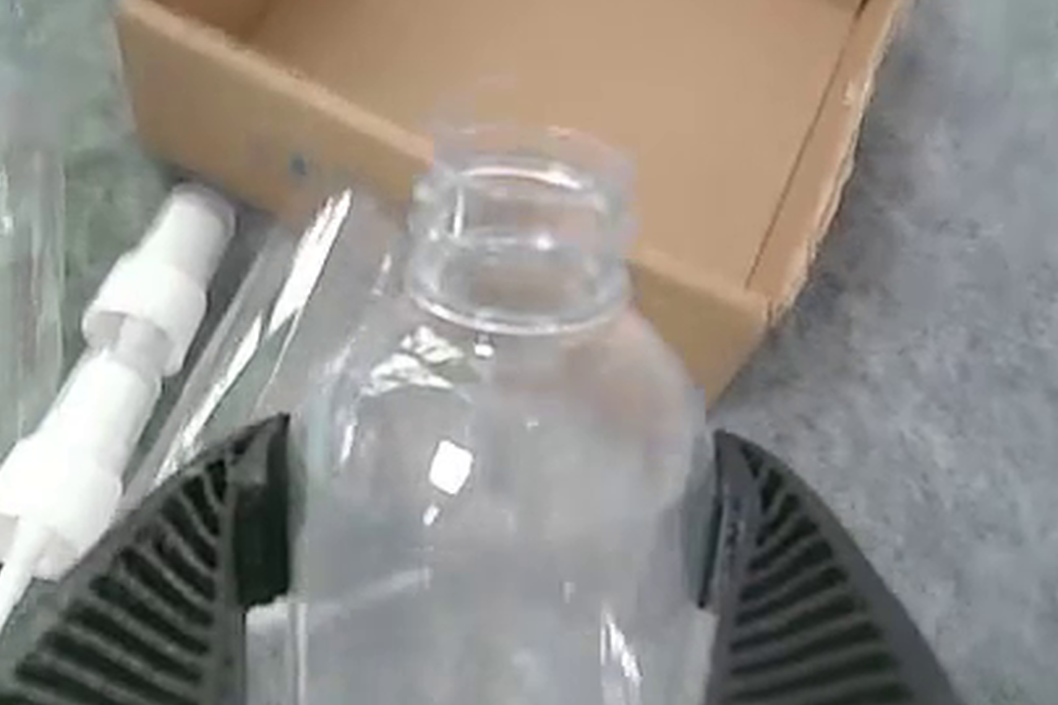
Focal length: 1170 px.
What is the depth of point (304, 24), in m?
0.340
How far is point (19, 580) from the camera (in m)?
0.223
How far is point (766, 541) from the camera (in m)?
0.112
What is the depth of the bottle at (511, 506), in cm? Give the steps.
True size ≈ 4.2 cm
Edge pixels: (301, 506), (698, 506)
Apparent size = 698 − 301 = 397 px
Depth = focal length × true size / apparent size = 1170 × 4.2 / 397 = 12.4 cm
